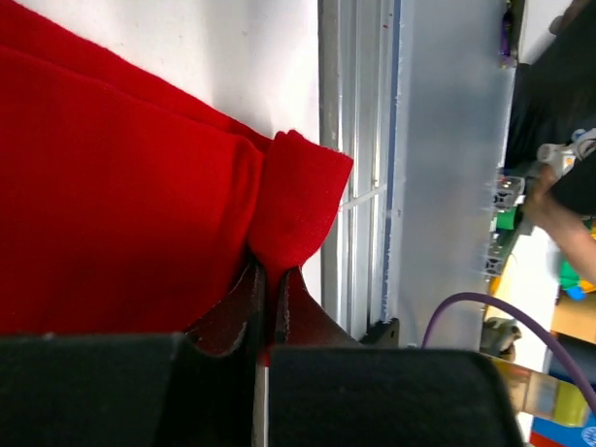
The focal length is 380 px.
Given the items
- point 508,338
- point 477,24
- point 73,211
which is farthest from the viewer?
point 508,338

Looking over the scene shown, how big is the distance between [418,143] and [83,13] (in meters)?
0.25

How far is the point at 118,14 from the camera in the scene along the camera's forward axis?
0.332 ft

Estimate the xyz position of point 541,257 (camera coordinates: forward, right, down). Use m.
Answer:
(1.685, 1.080, 0.151)

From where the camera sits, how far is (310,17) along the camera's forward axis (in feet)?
0.55

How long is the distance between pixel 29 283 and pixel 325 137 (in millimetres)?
144

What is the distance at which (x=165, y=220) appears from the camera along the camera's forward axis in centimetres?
11.6

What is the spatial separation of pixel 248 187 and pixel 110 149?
48 millimetres

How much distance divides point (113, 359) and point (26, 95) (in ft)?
0.26

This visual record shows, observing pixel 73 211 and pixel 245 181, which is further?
pixel 245 181

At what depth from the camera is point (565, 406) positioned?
1.973 ft

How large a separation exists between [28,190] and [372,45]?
19.1cm

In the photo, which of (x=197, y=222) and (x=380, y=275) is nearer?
(x=197, y=222)

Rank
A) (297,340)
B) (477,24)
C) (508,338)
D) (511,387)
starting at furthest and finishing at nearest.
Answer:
(508,338) → (511,387) → (477,24) → (297,340)

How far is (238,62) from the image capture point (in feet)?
0.46

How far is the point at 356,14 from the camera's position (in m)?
0.20

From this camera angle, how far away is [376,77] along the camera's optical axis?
22.5 cm

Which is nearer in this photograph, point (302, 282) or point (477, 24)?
point (302, 282)

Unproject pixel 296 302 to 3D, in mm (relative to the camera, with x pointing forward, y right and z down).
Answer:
(99, 0, 21)

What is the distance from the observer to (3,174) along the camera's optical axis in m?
0.08

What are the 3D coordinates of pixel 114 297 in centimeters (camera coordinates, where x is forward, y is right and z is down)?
(10.8, -5.3, 2.1)

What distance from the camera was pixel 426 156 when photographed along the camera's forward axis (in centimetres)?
31.6

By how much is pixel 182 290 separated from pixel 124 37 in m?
0.08
